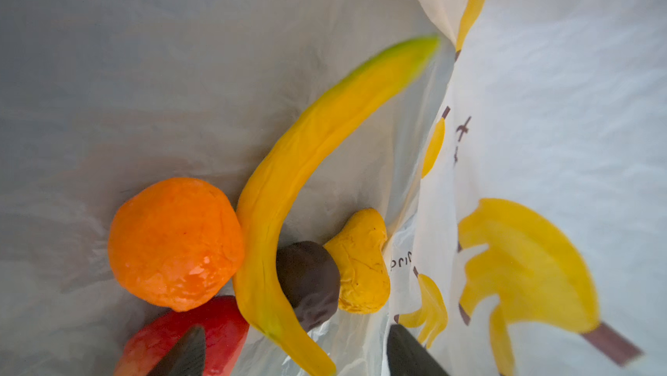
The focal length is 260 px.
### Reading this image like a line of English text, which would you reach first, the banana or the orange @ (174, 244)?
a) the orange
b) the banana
a

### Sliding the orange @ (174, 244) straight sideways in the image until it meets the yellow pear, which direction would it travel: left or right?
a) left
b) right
b

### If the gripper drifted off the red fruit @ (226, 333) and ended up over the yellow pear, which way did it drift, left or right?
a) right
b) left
a

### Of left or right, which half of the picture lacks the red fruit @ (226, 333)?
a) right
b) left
a

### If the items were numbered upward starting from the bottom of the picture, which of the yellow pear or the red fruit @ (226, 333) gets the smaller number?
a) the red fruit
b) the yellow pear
a

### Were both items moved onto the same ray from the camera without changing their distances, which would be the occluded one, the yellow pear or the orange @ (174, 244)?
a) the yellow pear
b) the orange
a

